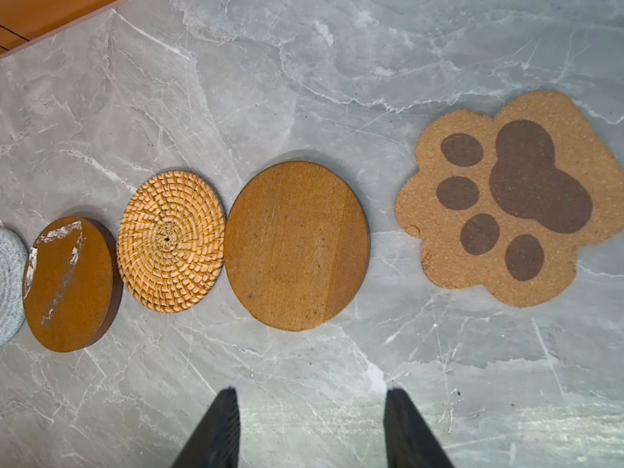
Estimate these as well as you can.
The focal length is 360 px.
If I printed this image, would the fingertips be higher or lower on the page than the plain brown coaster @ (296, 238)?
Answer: In the image, the fingertips appear lower than the plain brown coaster @ (296, 238).
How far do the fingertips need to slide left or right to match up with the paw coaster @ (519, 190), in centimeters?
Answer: Close to 11.7 cm to the right.
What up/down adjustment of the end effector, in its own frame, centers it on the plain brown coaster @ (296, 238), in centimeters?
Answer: Go 4.2 cm down.
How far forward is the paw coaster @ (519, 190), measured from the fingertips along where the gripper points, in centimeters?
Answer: Roughly 13.3 cm ahead of the tips.
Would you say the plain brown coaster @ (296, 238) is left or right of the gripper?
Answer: Left, I think.
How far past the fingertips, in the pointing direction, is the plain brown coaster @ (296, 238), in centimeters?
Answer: 15.1 cm from the fingertips.
